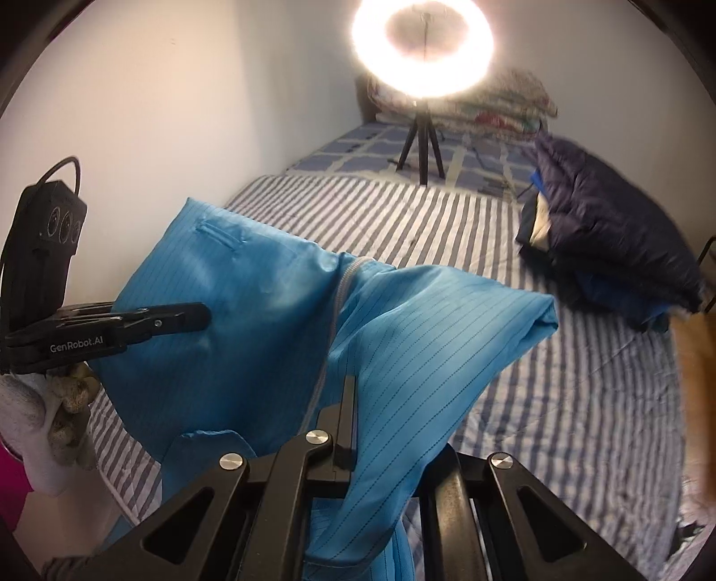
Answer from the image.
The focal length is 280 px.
(1) Could you check if the surface at (535, 262) is closer to the camera than 90 cm? Answer in JSON.
Solution: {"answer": true}
(2) Farther one, the surface at (147, 217) or the surface at (519, 172)? Answer in JSON.
Solution: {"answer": "surface at (519, 172)"}
(3) What's the difference between how far the surface at (368, 404) is and how far the surface at (470, 478) is from the camera? (Unit: centimeters) Answer in JSON.
Solution: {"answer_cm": 2.9}
(4) ok so the surface at (367, 152) and the surface at (390, 393), which one is further away from the camera in this shot
Answer in JSON.
Solution: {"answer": "surface at (367, 152)"}
(5) Straight-line distance, the surface at (470, 478) to the surface at (367, 152)? (Unit: centimeters) Answer in JSON.
Solution: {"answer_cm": 82.0}
